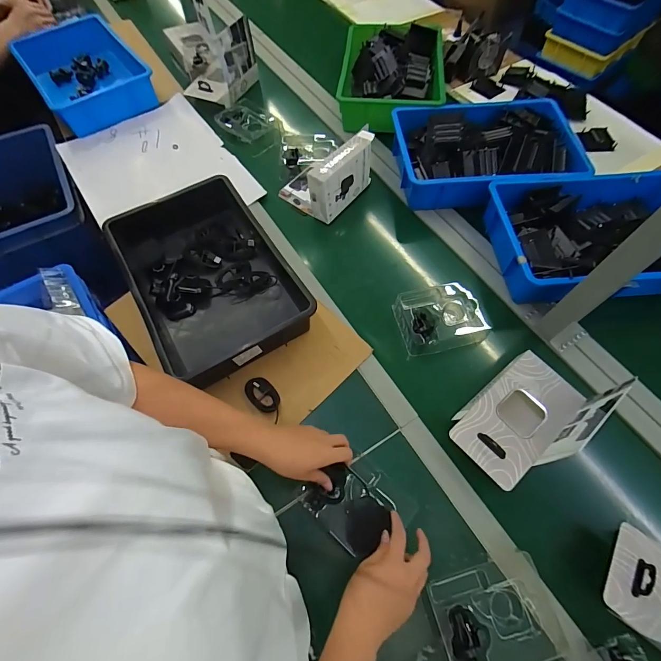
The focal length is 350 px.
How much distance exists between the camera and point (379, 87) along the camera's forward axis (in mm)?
1039

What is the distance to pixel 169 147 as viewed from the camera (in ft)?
3.179

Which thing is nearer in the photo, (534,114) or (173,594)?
(173,594)

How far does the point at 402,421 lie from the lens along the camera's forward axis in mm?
630

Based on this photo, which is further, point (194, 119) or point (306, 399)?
point (194, 119)

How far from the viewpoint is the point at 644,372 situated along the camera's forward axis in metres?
0.787

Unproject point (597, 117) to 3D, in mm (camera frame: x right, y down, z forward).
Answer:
(741, -589, 982)

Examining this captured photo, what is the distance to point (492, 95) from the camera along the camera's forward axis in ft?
3.534

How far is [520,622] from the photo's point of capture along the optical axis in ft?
1.556

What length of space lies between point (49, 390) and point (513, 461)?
596 millimetres

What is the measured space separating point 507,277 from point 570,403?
273mm

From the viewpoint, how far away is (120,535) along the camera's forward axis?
0.601 ft

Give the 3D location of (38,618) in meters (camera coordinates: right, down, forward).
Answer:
(-0.121, 0.120, 0.147)

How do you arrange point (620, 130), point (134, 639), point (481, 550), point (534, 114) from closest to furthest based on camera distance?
point (134, 639), point (481, 550), point (534, 114), point (620, 130)

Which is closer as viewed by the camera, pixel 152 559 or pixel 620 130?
pixel 152 559

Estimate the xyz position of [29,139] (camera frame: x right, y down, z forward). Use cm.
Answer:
(-90.1, -57.3, 106.0)

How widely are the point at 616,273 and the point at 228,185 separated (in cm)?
74.0

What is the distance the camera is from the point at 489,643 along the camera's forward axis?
1.499 ft

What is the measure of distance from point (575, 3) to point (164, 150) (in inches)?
66.86

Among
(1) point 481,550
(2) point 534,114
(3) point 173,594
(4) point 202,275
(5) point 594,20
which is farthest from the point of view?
(5) point 594,20

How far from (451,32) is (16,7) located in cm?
137.0

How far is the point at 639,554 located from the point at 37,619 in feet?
2.251

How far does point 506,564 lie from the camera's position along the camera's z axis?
51.2cm
